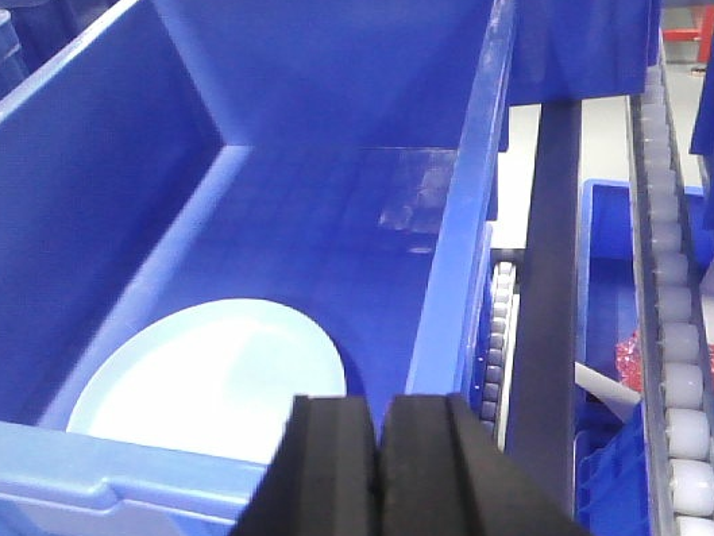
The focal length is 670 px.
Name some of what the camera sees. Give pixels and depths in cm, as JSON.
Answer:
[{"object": "blue crate", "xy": [91, 177], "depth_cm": 56.9}, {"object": "pale bluish-white plate", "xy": [220, 381], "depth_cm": 46.6}]

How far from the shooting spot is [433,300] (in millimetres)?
278

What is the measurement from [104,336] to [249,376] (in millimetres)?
140

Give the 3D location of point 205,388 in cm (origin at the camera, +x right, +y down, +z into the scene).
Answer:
(-10.4, 8.3, 46.4)

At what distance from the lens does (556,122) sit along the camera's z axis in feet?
2.026

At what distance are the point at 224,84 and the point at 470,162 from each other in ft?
1.318

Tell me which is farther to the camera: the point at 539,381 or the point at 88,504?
the point at 539,381

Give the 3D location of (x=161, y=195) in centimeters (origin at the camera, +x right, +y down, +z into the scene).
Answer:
(-19.2, -7.2, 65.8)

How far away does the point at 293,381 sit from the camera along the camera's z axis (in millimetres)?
456

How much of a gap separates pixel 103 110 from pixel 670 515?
0.523m

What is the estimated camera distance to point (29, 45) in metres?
0.658

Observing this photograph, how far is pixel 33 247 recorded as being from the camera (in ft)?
1.673

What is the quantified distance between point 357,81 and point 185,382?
32.4 cm

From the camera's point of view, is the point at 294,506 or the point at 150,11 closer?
the point at 294,506

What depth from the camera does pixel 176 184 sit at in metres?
0.675

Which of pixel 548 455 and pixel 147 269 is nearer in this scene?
pixel 548 455

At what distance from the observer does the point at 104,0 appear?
77.9cm

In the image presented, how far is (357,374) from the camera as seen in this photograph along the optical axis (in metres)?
0.470
